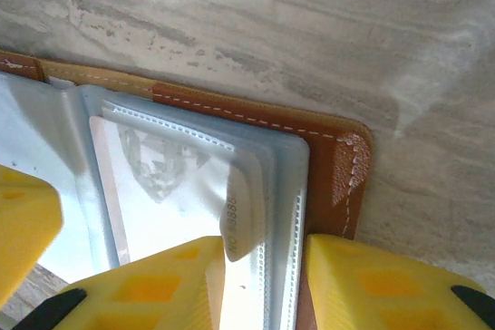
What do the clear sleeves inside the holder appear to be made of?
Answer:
Transparent plastic
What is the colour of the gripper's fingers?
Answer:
Yellow
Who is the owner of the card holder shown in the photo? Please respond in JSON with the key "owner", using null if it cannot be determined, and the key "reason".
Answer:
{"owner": null, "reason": "The photo does not show who owns the card holder."}
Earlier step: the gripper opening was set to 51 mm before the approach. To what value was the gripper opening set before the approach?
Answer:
51 mm
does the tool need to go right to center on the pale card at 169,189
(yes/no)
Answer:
no
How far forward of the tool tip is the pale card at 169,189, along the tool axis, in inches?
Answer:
0.5 in
